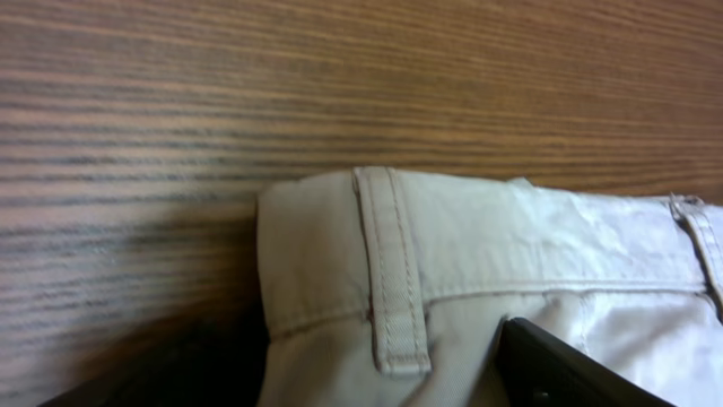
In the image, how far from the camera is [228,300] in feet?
0.345

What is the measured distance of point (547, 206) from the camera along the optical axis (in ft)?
0.415

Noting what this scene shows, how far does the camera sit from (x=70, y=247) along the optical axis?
0.302 ft

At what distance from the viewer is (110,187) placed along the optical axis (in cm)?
9.7

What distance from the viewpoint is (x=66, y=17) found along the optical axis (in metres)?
0.097

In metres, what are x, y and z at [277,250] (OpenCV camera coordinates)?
(-0.021, 0.012, 0.094)

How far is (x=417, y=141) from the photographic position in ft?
0.446

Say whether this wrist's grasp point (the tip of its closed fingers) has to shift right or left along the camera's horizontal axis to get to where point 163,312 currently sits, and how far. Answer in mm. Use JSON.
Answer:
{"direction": "left", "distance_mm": 53}

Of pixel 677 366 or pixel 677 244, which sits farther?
pixel 677 244

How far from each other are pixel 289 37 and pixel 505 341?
0.365 feet

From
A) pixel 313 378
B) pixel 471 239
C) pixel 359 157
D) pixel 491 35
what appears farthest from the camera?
pixel 491 35

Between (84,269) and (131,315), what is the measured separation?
0.017 metres

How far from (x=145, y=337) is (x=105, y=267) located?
0.021 meters

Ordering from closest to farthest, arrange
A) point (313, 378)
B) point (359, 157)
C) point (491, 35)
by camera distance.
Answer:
point (313, 378) < point (359, 157) < point (491, 35)

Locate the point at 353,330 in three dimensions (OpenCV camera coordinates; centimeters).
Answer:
(-0.1, 3.0, 8.6)

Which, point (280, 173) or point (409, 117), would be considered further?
point (409, 117)

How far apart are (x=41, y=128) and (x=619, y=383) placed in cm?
13.7

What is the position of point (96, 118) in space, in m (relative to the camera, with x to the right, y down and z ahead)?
(-0.070, -0.022, 0.097)

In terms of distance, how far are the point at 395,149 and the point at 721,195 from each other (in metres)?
0.218

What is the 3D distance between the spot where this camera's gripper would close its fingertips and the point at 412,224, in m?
0.033

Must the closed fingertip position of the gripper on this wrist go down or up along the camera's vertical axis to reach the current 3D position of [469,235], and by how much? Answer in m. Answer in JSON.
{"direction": "up", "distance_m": 0.025}

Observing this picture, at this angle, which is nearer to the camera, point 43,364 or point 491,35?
point 43,364

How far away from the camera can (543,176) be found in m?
0.160

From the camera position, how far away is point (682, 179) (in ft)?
0.660

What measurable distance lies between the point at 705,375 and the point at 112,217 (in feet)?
0.612

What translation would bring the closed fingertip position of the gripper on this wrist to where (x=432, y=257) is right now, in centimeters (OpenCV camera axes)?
(2.0, -2.0, 0.3)

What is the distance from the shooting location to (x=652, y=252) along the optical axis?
0.134m
